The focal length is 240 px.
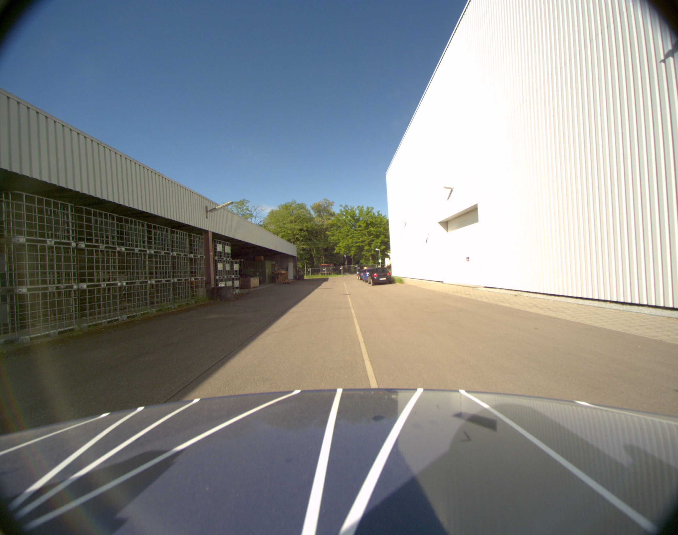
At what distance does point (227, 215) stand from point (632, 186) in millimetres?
17329

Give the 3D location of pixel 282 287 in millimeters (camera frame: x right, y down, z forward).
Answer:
(-5583, 1710, 23043)

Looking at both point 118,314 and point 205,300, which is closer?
point 118,314

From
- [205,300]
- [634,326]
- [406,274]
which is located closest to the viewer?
[634,326]

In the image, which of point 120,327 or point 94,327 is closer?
point 94,327

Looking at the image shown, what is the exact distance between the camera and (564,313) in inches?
259

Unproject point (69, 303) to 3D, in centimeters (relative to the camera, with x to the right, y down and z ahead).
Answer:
(-732, 90, 644)

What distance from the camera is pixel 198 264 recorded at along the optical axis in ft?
45.6

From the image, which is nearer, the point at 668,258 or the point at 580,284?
the point at 668,258

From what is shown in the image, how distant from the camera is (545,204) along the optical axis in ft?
26.6

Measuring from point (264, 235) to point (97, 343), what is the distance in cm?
1759

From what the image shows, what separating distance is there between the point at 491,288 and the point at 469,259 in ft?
11.5

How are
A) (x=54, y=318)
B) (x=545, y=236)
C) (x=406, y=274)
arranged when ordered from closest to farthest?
(x=54, y=318) < (x=545, y=236) < (x=406, y=274)

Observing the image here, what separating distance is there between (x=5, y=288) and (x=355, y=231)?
165ft

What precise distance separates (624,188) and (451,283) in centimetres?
1150

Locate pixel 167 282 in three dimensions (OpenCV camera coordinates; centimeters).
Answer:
(-721, 50, 994)

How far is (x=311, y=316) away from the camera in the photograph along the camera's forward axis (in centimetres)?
857

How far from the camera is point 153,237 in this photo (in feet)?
34.5

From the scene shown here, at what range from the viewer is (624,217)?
588 cm

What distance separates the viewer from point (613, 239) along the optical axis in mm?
6150

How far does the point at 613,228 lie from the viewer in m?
6.16

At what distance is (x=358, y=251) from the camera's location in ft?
172

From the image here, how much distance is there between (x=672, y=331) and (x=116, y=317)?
14.9 m
